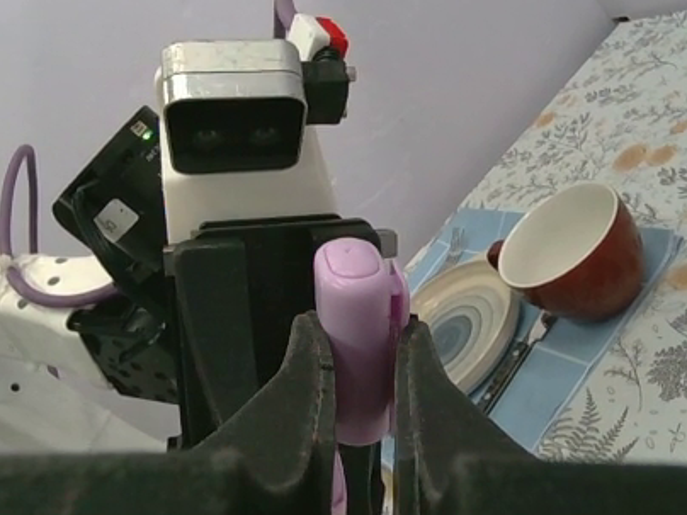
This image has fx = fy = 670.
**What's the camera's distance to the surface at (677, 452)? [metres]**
0.411 m

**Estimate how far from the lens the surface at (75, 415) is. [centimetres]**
52.3 cm

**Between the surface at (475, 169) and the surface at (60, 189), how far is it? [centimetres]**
53.2 cm

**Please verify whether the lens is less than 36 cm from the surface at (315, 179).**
yes

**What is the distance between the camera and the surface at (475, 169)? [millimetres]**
930 mm

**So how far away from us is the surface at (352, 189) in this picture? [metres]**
0.886 m

